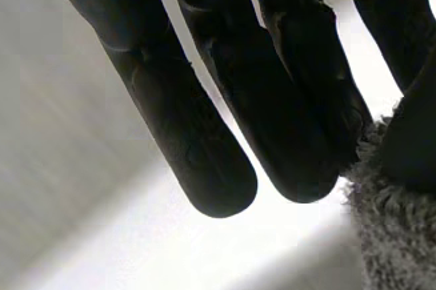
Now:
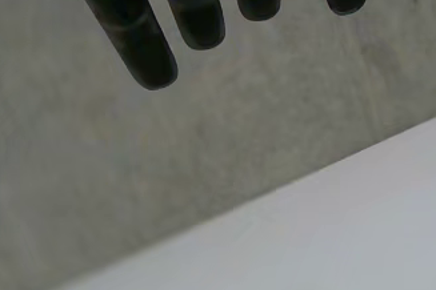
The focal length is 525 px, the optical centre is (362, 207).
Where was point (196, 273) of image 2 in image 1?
[112, 224]
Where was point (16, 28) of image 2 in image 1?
out of view
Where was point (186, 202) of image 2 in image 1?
[81, 152]
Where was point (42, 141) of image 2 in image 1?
out of view
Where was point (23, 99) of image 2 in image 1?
out of view
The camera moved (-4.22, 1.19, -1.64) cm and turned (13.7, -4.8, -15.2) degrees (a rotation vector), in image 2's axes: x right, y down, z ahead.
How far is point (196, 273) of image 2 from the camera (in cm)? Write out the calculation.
Match in image 1: (112, 224)
Lens distortion: small
Without the rotation = (112, 224) rotated by (-13.7, 4.8, 15.2) degrees = (147, 288)
Shift in x = 147 - 196 = -49 px
Pixels from centre = 147 - 362 = -215 px
Depth = (focal length * move right - pixels from centre * move ahead) / shift = (525 * (-4.22) - (-215) * (-1.64)) / (-49) = (-2215.5 - 352.6) / (-49) = -2568.1 / (-49) = 52.4 cm
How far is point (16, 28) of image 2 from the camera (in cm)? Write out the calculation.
Match in image 1: out of view, so can't triangulate
Depth by eye: about 51.2 cm
